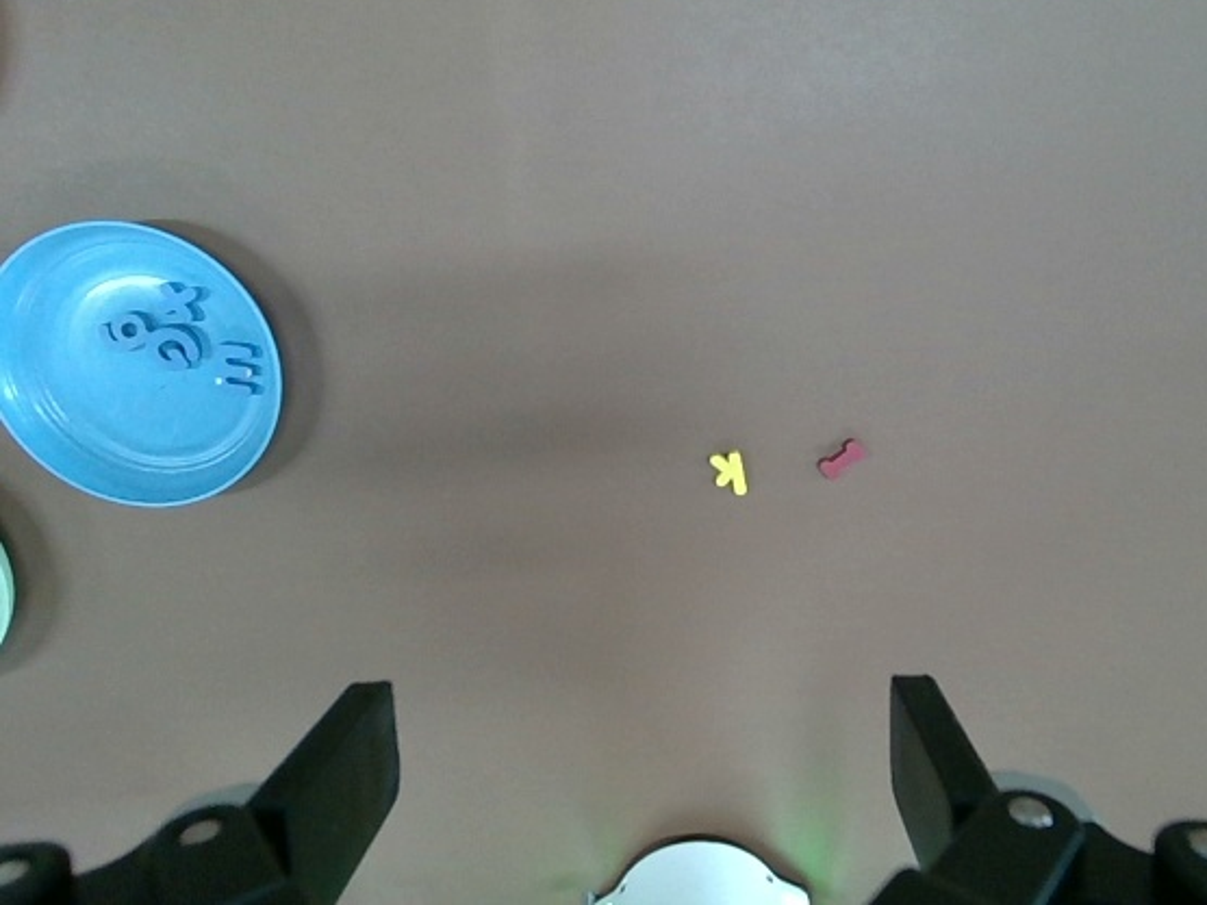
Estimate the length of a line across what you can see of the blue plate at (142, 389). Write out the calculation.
Actual size ≈ 19.5 cm
Edges: (141, 226), (141, 504)
Size in the image = 504 - 226 = 278 px
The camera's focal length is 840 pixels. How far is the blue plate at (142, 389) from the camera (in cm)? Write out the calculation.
Distance = focal length · actual size / size in the image = 840 · 19.5 / 278 = 58.9 cm
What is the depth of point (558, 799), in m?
0.69
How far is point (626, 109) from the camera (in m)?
0.55
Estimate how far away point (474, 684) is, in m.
0.66
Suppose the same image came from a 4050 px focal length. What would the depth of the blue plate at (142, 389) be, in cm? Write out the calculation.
Distance = focal length · actual size / size in the image = 4050 · 19.5 / 278 = 284.1 cm
